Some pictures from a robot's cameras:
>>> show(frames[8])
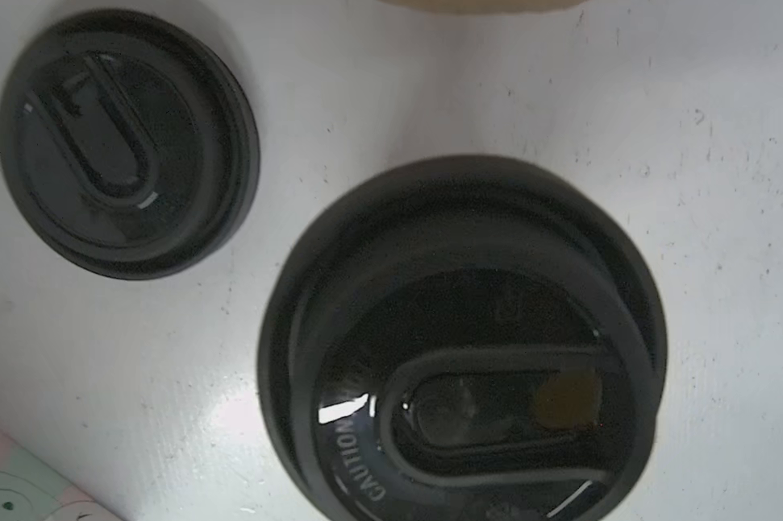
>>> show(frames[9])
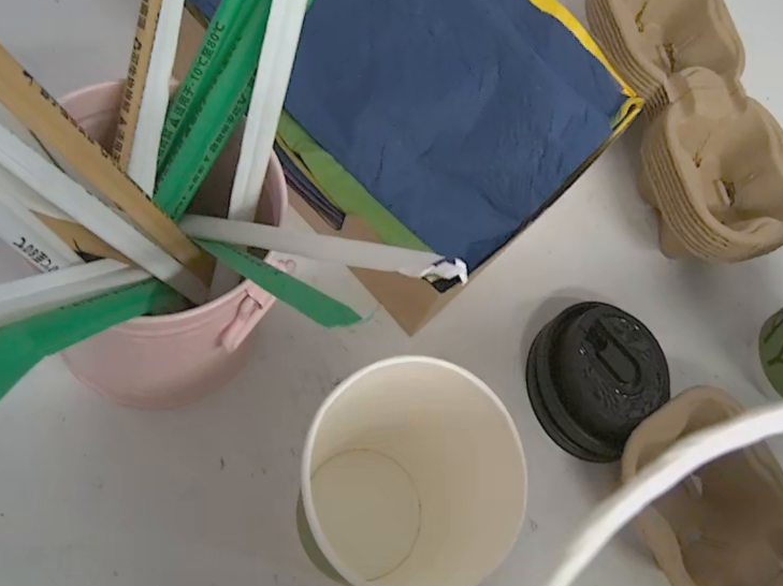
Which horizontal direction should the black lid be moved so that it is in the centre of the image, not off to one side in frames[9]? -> left
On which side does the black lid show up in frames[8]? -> left
